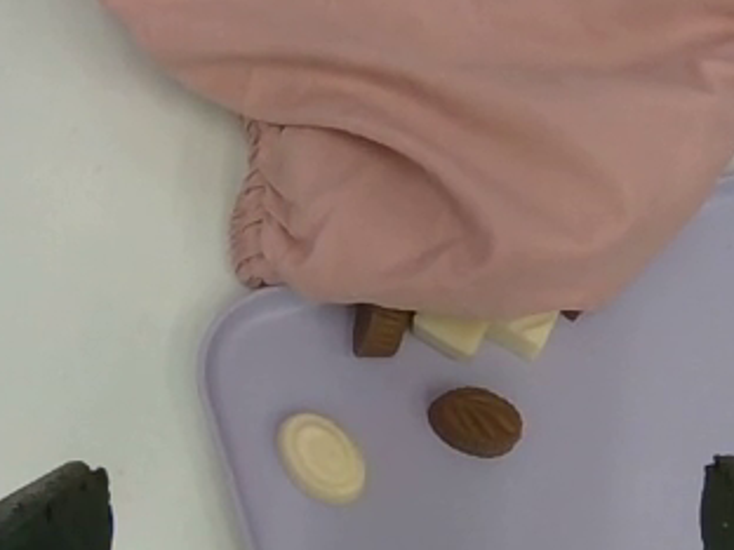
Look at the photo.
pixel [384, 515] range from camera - 37.4 cm
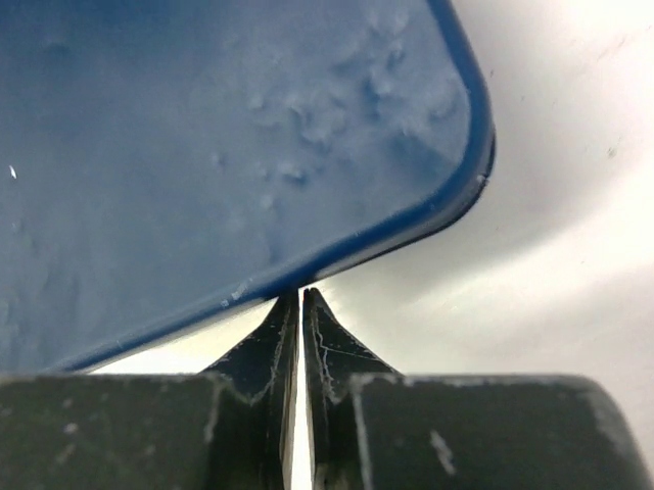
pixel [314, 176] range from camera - 10.1 cm
